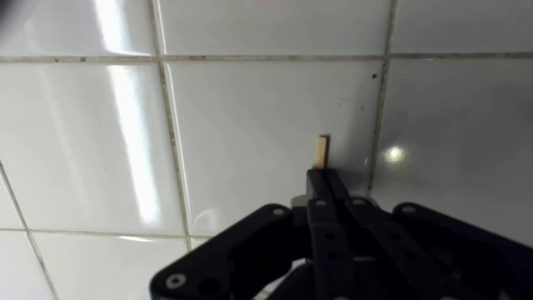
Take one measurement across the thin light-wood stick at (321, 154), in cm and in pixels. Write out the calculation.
Actual size ~ 2.0 cm
Endpoints: (319, 169), (325, 134)
Size in the image = sqrt((325 - 319)**2 + (169 - 134)**2) = 36 px
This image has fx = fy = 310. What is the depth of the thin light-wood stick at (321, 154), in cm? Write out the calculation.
Depth = focal length * actual size / size in the image = 310 * 2.0 / 36 = 17.2 cm
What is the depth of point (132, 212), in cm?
19.2
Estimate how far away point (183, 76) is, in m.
0.156
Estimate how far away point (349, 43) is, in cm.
14.4
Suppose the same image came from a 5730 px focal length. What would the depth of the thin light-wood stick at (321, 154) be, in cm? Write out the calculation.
Depth = focal length * actual size / size in the image = 5730 * 2.0 / 36 = 318.3 cm
